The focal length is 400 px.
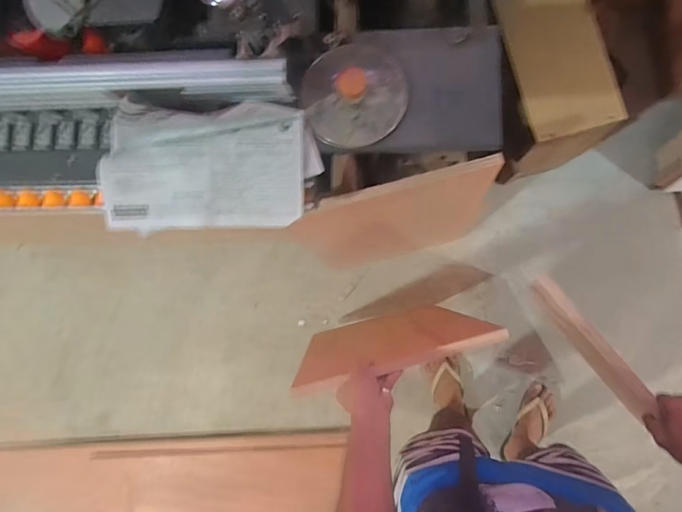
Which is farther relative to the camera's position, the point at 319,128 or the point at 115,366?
the point at 115,366

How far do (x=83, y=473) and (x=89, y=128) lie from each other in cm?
135.8

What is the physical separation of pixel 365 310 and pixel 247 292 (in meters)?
0.407

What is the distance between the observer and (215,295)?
1.460 m

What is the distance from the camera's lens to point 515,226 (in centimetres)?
131.2

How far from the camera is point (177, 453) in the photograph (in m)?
1.459

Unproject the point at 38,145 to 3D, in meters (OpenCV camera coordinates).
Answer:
(-0.499, -0.185, 0.719)

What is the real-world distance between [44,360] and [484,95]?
5.543ft

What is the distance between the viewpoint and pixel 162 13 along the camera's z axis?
593mm

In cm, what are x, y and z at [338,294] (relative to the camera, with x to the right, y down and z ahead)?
(-0.1, 13.0, 139.0)

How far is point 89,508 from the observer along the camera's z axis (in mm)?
1505

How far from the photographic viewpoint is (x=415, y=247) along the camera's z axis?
51.61 inches

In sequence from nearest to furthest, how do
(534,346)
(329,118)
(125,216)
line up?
1. (329,118)
2. (125,216)
3. (534,346)

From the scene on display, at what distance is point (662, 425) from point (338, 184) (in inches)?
25.23

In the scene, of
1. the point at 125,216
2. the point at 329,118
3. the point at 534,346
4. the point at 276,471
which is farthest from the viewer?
the point at 276,471

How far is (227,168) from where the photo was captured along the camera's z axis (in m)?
0.651

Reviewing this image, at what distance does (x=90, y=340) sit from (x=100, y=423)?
0.287 meters

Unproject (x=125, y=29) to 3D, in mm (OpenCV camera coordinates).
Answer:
(-309, -329, 611)

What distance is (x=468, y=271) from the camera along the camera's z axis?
4.357 feet

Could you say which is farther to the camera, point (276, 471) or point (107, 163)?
point (276, 471)

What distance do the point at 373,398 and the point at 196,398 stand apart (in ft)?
3.444

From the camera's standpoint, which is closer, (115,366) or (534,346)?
(534,346)

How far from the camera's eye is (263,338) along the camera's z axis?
4.644 feet
